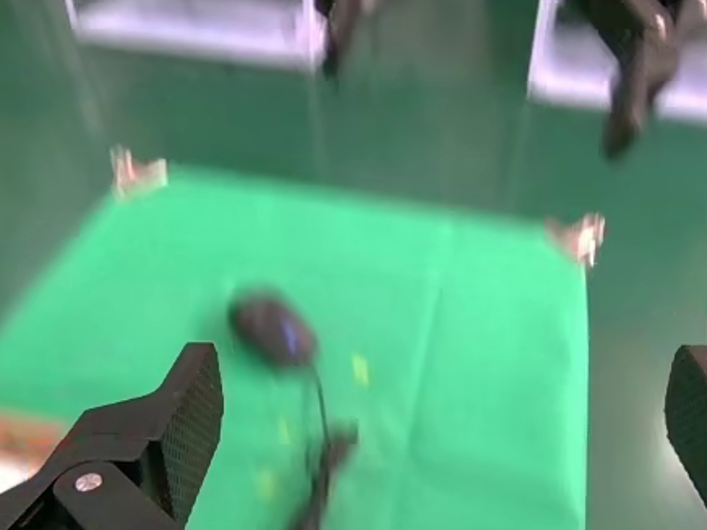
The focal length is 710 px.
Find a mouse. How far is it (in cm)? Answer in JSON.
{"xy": [273, 329], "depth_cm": 65.2}
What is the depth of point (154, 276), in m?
0.72
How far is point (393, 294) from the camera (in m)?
0.72
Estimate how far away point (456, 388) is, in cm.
64.3
